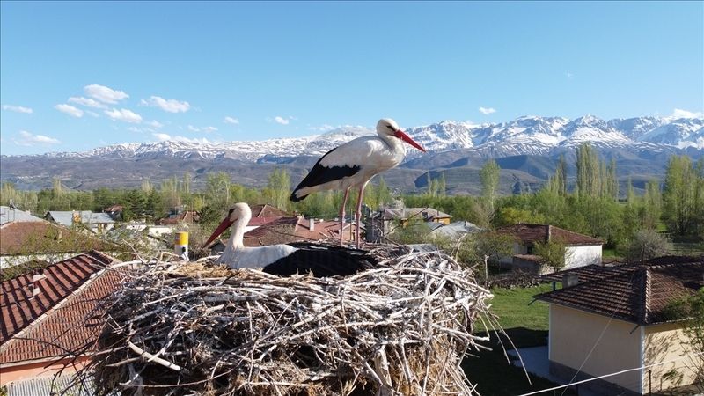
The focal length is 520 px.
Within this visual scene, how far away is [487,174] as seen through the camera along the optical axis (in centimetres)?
6438

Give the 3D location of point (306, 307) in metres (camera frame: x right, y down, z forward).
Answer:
(-0.28, 0.68, 3.24)

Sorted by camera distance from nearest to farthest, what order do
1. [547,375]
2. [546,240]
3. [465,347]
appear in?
[465,347] → [547,375] → [546,240]

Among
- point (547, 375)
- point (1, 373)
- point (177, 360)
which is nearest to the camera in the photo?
point (177, 360)

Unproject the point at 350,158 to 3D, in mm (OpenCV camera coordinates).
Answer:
(-14, -415, 5555)

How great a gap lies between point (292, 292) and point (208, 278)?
2.28 ft

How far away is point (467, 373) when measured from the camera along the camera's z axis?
17328 mm

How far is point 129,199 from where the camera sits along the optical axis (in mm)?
68188

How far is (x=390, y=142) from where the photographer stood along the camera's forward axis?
5.53 m

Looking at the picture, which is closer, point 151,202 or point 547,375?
point 547,375

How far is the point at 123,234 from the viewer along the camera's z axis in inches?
827

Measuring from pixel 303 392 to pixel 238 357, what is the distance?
1.83ft

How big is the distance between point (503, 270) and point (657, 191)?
1254 inches

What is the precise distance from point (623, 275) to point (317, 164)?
15.3m

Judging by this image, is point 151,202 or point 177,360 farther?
point 151,202

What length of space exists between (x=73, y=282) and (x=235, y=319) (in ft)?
42.3

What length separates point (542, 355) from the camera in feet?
65.3

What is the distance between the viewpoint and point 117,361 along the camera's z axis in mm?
3354

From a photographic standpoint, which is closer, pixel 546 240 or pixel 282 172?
pixel 546 240

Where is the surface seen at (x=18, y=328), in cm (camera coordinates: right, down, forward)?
(-728, 285, 1144)

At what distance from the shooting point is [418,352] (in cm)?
362

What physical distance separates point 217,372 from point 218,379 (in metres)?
0.10

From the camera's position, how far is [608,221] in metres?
50.2
